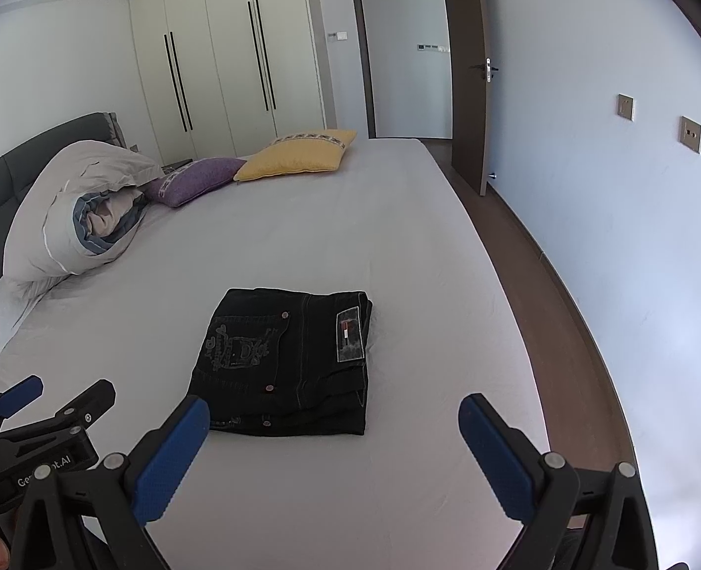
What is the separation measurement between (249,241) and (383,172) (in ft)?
1.847

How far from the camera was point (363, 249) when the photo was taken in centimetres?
63.8

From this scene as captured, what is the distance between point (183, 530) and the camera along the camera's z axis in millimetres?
225

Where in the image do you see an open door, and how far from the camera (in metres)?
(471, 73), 1.992 metres

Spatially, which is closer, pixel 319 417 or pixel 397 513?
pixel 397 513

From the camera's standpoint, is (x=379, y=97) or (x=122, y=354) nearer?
(x=122, y=354)

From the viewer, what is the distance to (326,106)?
2.271 m

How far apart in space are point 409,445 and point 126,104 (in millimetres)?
3023

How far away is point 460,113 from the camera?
2447 millimetres

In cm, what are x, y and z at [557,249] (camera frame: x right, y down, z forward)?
(111.4, -21.3, 135.4)

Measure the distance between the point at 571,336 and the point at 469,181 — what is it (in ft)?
5.839

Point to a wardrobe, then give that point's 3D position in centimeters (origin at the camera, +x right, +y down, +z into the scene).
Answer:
(233,63), at (-92.1, -186.8, 189.0)

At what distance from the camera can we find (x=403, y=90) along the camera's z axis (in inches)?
122.81

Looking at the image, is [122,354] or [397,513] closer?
[397,513]

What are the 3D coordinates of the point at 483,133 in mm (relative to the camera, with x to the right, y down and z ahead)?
(1075, -1230, 2065)

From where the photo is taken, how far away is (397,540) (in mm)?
224

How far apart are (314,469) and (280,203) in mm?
762

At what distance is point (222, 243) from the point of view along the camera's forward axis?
2.403ft

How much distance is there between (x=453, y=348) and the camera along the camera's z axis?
0.415m
